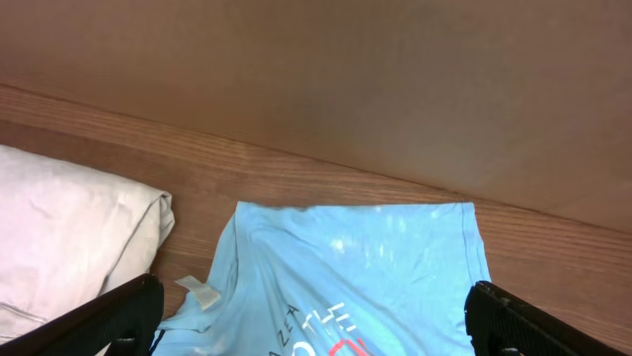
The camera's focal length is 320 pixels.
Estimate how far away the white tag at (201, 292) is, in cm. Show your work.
Real size: about 4.7 cm
Edge pixels: (186, 276), (212, 304)
Size in the image = sqrt((212 - 186)^2 + (304 - 276)^2) = 38 px
Depth = focal length * real size / size in the image = 320 * 4.7 / 38 = 39.6 cm
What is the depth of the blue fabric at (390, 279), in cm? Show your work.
Real size: about 36.0 cm
Edge pixels: (208, 279), (489, 279)
Size in the image = 489 - 208 = 281 px
Depth = focal length * real size / size in the image = 320 * 36.0 / 281 = 41.0 cm
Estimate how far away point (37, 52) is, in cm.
34.5
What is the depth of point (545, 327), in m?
0.07
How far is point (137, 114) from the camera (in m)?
0.44
